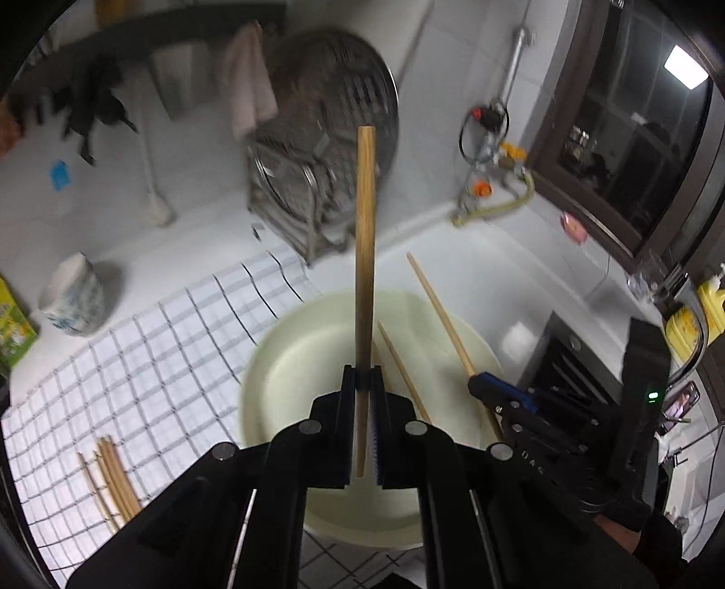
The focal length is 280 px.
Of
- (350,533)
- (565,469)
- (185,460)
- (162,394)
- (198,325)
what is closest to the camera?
(565,469)

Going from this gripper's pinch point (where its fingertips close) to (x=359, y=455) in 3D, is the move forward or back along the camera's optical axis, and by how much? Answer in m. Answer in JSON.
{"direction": "forward", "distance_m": 0.027}

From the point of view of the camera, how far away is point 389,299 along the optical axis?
13.77 inches

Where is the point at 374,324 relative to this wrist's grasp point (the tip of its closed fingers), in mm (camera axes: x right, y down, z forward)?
(17, -7, 237)

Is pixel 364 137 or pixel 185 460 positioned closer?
pixel 364 137

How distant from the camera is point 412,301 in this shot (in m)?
0.347

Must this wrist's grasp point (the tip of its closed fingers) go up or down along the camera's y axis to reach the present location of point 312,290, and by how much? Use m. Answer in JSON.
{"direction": "up", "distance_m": 0.055}

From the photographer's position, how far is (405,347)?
14.07 inches

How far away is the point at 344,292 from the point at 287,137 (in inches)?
10.39

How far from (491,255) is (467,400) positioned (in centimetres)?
38.2

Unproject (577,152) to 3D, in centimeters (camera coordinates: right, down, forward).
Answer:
(53.8, -38.0, 45.7)

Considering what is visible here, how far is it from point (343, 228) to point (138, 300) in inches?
13.98

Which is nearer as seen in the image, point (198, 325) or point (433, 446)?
point (433, 446)

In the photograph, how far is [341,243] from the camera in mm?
475

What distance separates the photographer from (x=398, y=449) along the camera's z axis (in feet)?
0.236

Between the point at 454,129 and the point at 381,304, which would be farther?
the point at 454,129

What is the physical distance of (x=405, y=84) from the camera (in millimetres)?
260

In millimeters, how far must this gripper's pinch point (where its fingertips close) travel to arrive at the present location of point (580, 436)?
174

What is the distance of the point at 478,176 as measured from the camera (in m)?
0.497

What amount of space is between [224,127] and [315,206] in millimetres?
242

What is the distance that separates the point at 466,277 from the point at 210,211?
518 mm

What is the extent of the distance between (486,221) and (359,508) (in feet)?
2.047

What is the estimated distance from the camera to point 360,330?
11.8 centimetres

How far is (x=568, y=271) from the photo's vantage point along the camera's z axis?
0.495m

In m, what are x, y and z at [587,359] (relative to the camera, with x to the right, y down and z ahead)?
(0.481, 0.118, 0.440)

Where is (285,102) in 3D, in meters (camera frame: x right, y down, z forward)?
(-0.116, -0.304, 0.327)

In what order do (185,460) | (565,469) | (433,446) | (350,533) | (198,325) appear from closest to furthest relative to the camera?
(433,446) < (565,469) < (350,533) < (185,460) < (198,325)
